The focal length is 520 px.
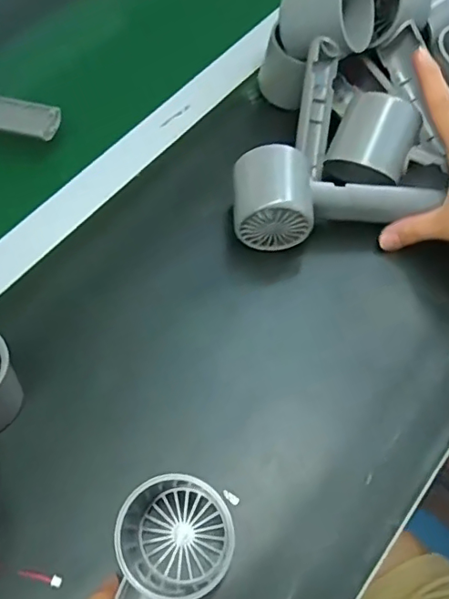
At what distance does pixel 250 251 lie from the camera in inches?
15.57

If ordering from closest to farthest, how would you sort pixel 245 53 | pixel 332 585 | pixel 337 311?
pixel 332 585
pixel 337 311
pixel 245 53

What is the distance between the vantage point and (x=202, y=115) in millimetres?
465

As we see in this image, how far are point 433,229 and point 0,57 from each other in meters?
0.808

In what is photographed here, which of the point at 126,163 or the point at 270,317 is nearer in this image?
the point at 270,317

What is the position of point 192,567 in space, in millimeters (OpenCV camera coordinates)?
(-18, 148, 278)

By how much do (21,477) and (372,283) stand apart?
27.2 cm

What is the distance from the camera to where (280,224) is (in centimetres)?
36.4

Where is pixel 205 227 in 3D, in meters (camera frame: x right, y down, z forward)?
(-0.015, -0.055, 0.399)

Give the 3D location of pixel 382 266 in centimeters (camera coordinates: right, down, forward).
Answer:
(11.3, -2.4, 38.5)

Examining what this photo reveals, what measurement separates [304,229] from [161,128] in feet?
0.577

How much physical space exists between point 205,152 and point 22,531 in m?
0.319

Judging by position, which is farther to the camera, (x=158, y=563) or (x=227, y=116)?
(x=227, y=116)

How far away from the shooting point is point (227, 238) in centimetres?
39.7

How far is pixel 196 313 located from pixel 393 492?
0.180m

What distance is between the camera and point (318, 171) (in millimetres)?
415

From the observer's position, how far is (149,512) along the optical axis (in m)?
0.289

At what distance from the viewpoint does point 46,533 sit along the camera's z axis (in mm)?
315

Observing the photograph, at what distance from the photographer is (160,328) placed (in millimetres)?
388

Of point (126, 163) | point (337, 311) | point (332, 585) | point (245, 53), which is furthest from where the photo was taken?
point (245, 53)

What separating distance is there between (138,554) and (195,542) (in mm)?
32

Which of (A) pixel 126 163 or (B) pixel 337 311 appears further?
(A) pixel 126 163

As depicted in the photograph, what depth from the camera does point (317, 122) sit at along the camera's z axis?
0.418 meters
